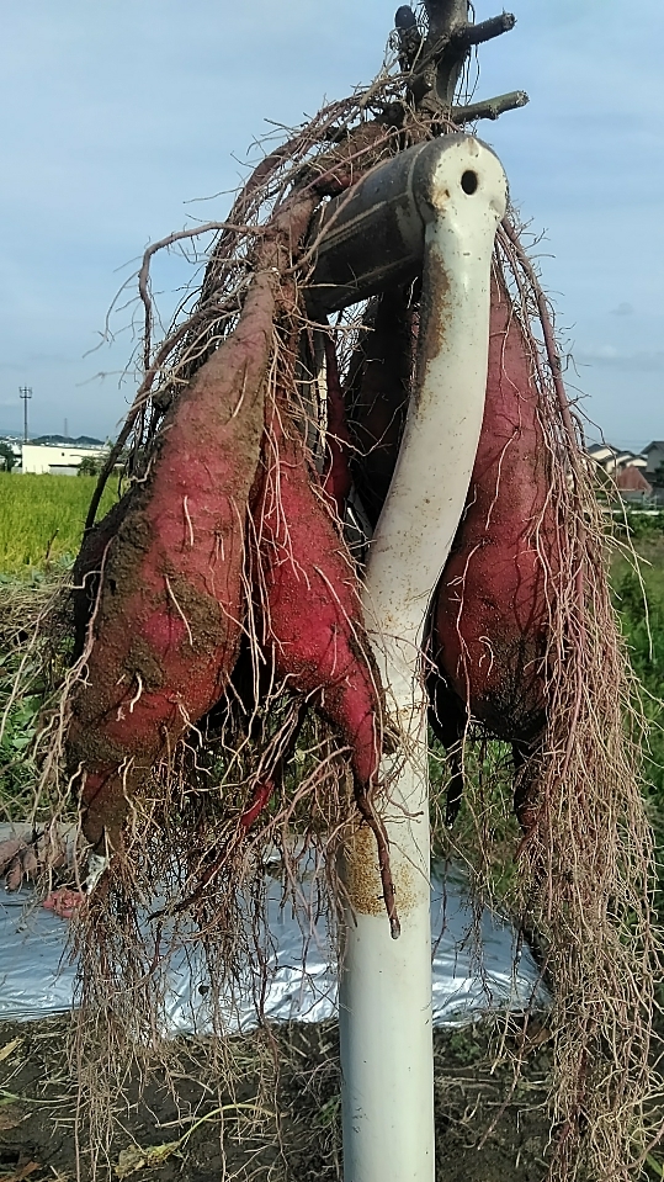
Prompt: Depth of the branch at top at (489, 107) from the viewer? Report lengths in m. Format: JSON
Response: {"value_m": 0.563}

Prompt: how wide would u say the branch at top at (489, 107) is
Report lengths in m. Format: JSON
Response: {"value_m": 0.009}

Prompt: Tell me how long the sweet potato at (173, 578) is, end to end. Report lengths in m. Format: JSON
Response: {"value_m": 0.238}

Prompt: What's the camera depth reading for the sweet potato at (173, 578)? Report lengths in m. Format: JSON
Response: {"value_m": 0.490}

